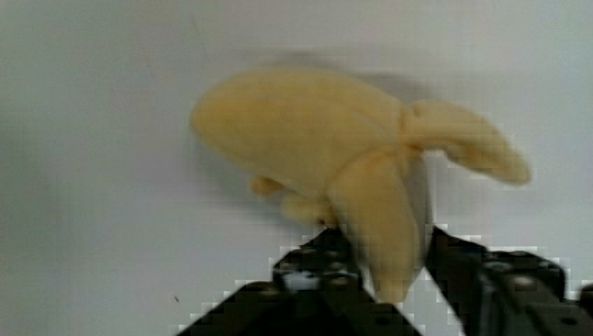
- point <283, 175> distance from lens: 0.165 m
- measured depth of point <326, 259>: 0.127 m
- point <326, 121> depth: 0.155 m
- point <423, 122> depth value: 0.156 m
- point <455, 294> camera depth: 0.152 m
